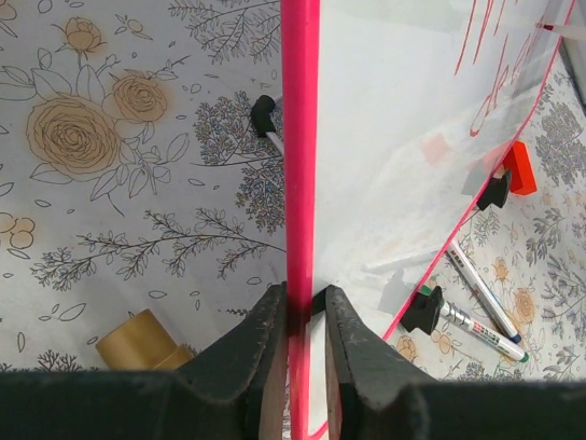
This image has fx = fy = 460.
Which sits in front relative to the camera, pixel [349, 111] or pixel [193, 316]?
Pixel [349, 111]
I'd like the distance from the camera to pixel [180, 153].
24.5 centimetres
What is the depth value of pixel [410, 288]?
25.7 centimetres
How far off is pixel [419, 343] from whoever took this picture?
29.6 centimetres
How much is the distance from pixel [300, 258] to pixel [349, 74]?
4.6 centimetres
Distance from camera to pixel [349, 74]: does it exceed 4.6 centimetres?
Yes
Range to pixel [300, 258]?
11.9 centimetres
